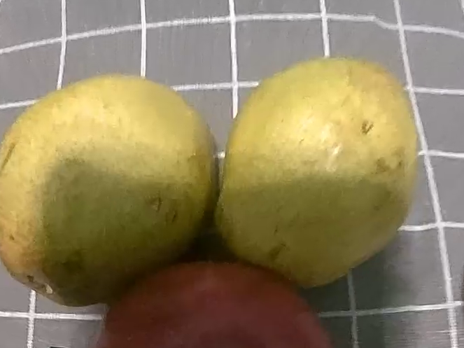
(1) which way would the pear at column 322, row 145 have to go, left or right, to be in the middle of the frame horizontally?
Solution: left
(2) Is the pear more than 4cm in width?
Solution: yep
